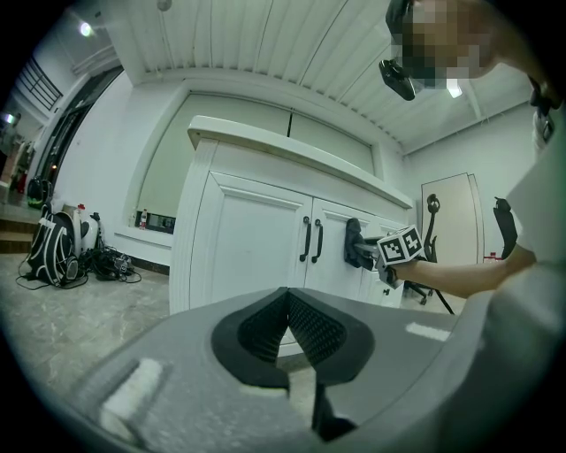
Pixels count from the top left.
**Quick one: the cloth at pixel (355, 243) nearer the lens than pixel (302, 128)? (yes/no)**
yes

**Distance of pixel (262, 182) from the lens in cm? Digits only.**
32.4

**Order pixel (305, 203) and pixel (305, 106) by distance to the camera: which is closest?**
pixel (305, 203)

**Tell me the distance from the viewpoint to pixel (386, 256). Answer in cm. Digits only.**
26.5

